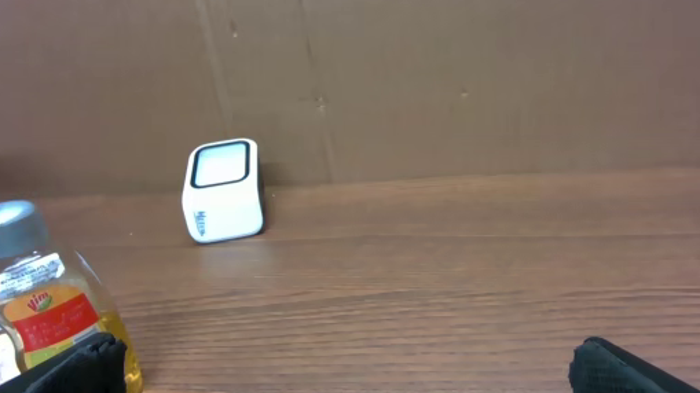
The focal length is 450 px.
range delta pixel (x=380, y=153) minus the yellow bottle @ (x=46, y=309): 14 inches
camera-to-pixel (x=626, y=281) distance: 15 inches
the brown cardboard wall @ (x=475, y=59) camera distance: 21 inches
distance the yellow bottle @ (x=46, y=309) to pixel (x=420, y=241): 13 inches
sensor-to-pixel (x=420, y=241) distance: 19 inches
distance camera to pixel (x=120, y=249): 22 inches
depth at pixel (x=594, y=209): 19 inches
